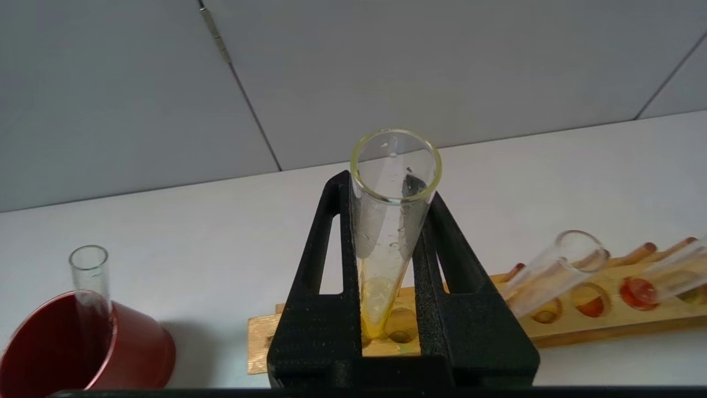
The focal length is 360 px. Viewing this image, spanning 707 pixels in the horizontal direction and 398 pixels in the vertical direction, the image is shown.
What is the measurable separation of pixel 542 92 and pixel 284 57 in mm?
249

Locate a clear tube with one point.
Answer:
(88,265)

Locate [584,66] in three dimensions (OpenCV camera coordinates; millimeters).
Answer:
(215, -119, 323)

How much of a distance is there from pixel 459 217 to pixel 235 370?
253 mm

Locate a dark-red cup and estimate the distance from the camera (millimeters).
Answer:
(132,354), 255 millimeters

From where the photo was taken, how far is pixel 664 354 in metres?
0.28

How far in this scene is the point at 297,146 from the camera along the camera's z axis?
0.38m

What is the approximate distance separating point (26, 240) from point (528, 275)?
516 mm

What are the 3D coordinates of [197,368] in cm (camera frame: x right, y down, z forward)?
(-13.5, 15.2, 31.2)

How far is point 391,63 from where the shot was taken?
0.30 metres

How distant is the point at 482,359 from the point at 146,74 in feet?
1.03

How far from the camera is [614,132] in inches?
15.44

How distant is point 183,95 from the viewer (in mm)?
306

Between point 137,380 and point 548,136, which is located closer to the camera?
point 137,380

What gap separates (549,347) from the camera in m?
0.29

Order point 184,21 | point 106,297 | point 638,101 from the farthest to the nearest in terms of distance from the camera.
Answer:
point 638,101
point 184,21
point 106,297

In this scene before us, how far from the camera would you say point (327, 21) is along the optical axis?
26.1cm

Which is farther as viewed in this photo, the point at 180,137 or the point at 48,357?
the point at 180,137

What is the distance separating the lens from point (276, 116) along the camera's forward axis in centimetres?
34.0
